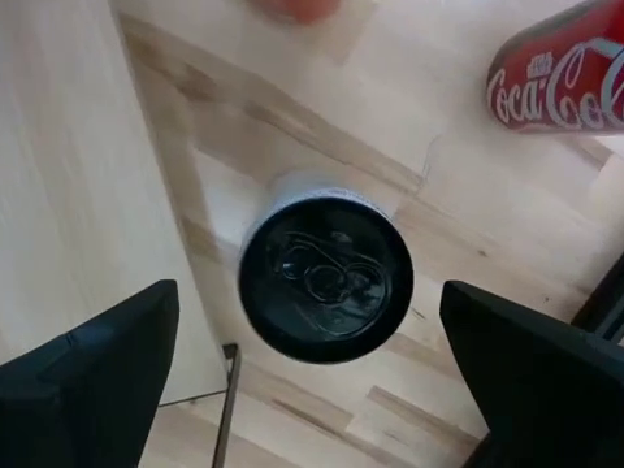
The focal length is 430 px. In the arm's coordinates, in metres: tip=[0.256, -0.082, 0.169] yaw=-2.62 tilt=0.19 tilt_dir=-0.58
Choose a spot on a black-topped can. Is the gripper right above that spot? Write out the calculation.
Black-topped can: at (325, 277)
Spot straight below the gripper: (321, 275)
Offset right in the image ≈ 0.001 m
Offset up in the image ≈ 0.000 m
Image right, in the arm's axes = (cos(yaw), sin(yaw)) = (cos(-2.62), sin(-2.62)) = (-0.867, -0.498)
Image up, in the arm's axes = (-sin(yaw), cos(yaw)) = (0.498, -0.867)
Move = offset right × image right + offset up × image up = 0.001 × (-0.867, -0.498) + 0.000 × (0.498, -0.867) = (-0.001, 0.000) m
Goal = tip + move = (0.256, -0.082) + (-0.001, 0.000) = (0.255, -0.082) m
Distance to move = √((-0.001)² + 0.000²) = 0.001 m
Lined up (within 0.02 m)? 0.001 < 0.02, so yes
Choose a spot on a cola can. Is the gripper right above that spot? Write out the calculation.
Cola can: at (593, 73)
Spot straight below the gripper: (321, 275)
Offset right in the image ≈ 0.108 m
Offset up in the image ≈ 0.070 m
Image right, in the arm's axes = (cos(yaw), sin(yaw)) = (cos(-2.62), sin(-2.62)) = (-0.867, -0.498)
Image up, in the arm's axes = (-sin(yaw), cos(yaw)) = (0.498, -0.867)
Move = offset right × image right + offset up × image up = 0.108 × (-0.867, -0.498) + 0.070 × (0.498, -0.867) = (-0.059, -0.114) m
Goal = tip + move = (0.256, -0.082) + (-0.059, -0.114) = (0.197, -0.196) m
Distance to move = √((-0.059)² + (-0.114)²) = 0.128 m
Lined up (within 0.02 m)? 0.128 ≥ 0.02, so no
